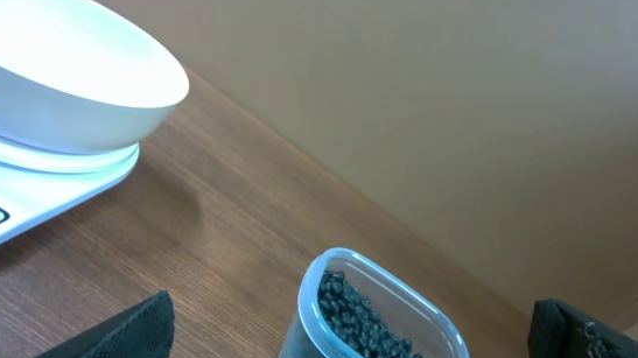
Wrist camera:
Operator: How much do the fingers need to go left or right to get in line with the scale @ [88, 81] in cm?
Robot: About 24.5 cm to the left.
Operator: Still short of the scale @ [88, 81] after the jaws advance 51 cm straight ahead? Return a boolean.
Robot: false
